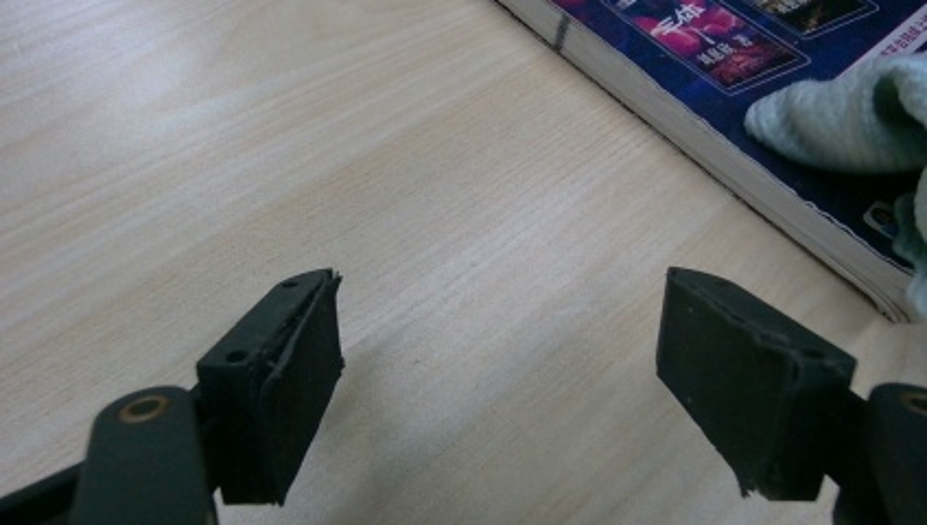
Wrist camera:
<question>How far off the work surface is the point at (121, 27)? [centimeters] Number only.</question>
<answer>0.0</answer>
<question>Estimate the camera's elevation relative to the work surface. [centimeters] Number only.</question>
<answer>11.6</answer>
